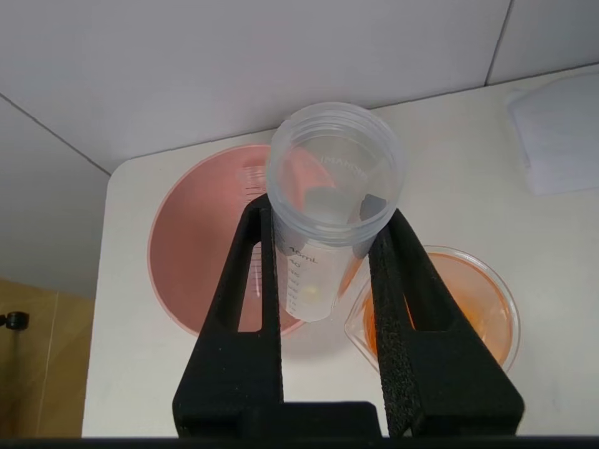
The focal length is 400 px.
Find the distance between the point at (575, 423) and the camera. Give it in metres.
0.271 m.
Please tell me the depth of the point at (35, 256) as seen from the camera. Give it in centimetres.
67.2 cm.
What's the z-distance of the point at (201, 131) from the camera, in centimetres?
39.6 cm.
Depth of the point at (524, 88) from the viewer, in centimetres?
36.2 cm.
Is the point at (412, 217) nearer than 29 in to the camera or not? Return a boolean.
True
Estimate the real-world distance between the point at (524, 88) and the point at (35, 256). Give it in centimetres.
74.5 cm.
